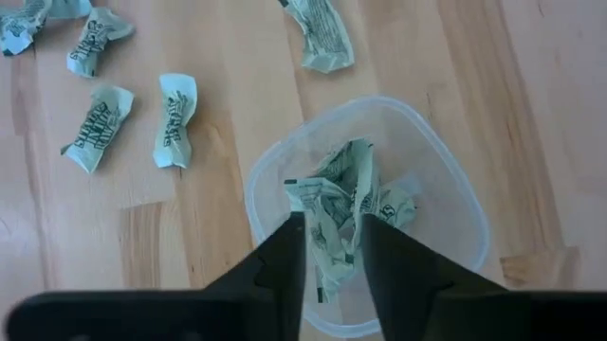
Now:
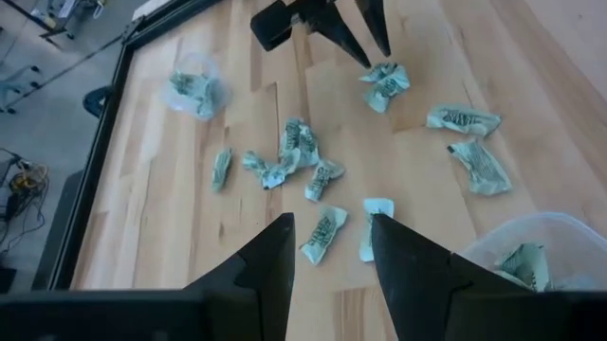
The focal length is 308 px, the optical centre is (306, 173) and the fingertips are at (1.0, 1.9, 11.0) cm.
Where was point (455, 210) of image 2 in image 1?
[283, 94]
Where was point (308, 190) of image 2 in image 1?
[70, 59]
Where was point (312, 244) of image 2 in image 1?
[82, 145]
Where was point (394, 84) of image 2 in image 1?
out of view
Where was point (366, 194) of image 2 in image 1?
[166, 68]
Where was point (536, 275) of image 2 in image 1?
[359, 182]
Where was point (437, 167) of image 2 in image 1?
[269, 29]
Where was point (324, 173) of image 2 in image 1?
[96, 31]
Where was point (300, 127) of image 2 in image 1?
out of view
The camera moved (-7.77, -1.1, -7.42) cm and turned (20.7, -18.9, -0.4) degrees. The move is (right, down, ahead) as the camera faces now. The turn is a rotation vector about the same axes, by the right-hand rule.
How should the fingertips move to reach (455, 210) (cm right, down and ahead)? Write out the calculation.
In image 1: (283, 94)
Lens distortion: small
Without the rotation = (283, 94) rotated by (-20.7, 18.9, 0.4) degrees = (387, 208)
Parallax in x = 387 − 455 = -68 px
Pixels from centre = 387 − 306 = 81 px
Depth = (focal length × move right − pixels from centre × move ahead) / parallax = (308 × (-7.77) − 81 × (-7.42)) / (-68) = (-2393.16 − (-601.02)) / (-68) = -1792.14 / (-68) = 26.4 cm
Right of the camera = (x − centre x) × depth / focal length = (455 − 306) × 26.4 / 308 = 12.8 cm
Down from the camera = (y − centre y) × depth / focal length = (210 − 173) × 26.4 / 308 = 3.2 cm
From the fingertips = (right, down, depth) − fingertips = (12.8, 3.2, 26.4) − (1.0, 1.9, 11.0) = (11.8, 1.3, 15.4) cm
Between the fingers? no
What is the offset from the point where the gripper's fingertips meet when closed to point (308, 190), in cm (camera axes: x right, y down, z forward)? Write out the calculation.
In image 1: (70, 59)
Lens distortion: small
Without the rotation = (70, 59) rotated by (-20.7, 18.9, 0.4) degrees = (211, 183)
Parallax in x = 211 − 308 = -97 px
Pixels from centre = 211 − 306 = -95 px
Depth = (focal length × move right − pixels from centre × move ahead) / parallax = (308 × (-7.77) − (-95) × (-7.42)) / (-97) = (-2393.16 − 704.9) / (-97) = -3098.06 / (-97) = 31.9 cm
Right of the camera = (x − centre x) × depth / focal length = (308 − 306) × 31.9 / 308 = 0.2 cm
Down from the camera = (y − centre y) × depth / focal length = (190 − 173) × 31.9 / 308 = 1.8 cm
From the fingertips = (right, down, depth) − fingertips = (0.2, 1.8, 31.9) − (1.0, 1.9, 11.0) = (-0.8, -0.1, 20.9) cm
Between the fingers? no
